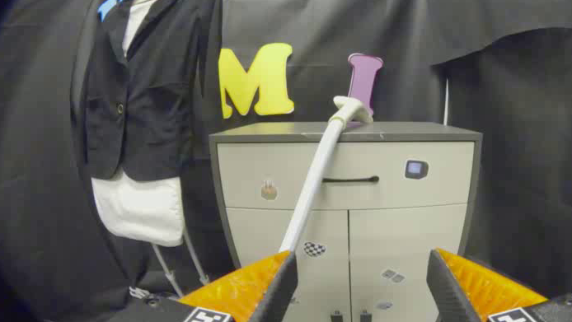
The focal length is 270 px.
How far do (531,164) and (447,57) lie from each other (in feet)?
1.748

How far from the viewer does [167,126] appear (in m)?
0.570

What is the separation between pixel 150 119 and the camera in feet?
1.870

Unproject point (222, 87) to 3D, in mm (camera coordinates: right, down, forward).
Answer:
(-271, -322, 1005)

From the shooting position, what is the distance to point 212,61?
60.4cm

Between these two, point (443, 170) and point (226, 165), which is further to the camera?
point (226, 165)

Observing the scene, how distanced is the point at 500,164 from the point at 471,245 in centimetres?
37.5

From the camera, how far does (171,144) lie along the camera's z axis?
22.49 inches

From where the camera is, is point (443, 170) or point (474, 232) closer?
point (443, 170)

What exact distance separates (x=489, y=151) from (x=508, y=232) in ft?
0.953

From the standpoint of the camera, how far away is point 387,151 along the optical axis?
442mm

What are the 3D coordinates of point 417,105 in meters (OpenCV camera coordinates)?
(0.514, -0.260, 0.945)

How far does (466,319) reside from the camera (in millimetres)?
66

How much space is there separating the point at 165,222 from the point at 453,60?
3.576 ft

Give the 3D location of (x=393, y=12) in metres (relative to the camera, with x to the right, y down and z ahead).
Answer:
(0.401, -0.723, 0.884)

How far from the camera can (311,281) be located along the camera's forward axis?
548 millimetres

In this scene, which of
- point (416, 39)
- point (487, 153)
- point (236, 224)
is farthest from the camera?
point (416, 39)

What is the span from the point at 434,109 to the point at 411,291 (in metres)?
0.763

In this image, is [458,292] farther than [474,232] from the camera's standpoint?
No

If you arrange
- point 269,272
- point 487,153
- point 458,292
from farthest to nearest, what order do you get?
1. point 487,153
2. point 269,272
3. point 458,292

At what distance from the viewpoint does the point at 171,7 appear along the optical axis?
55.3 cm

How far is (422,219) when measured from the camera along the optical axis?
1.522 ft

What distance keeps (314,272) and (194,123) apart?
0.481 m
